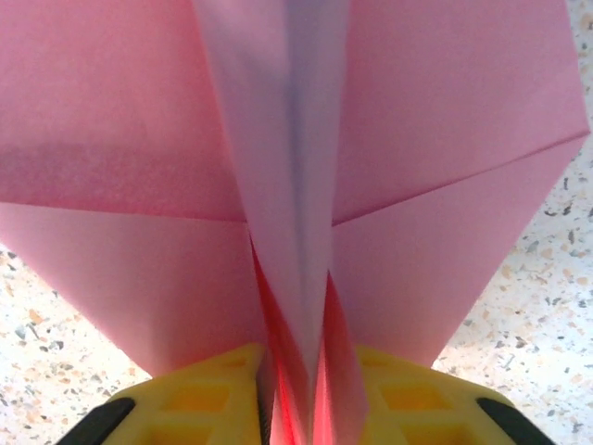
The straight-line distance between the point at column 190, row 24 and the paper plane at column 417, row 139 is 2.2 inches.
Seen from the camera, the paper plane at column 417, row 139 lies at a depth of 3.2 inches.
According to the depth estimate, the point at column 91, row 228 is 3.3 inches from the camera.
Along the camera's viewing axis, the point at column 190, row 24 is 3.0 inches out.
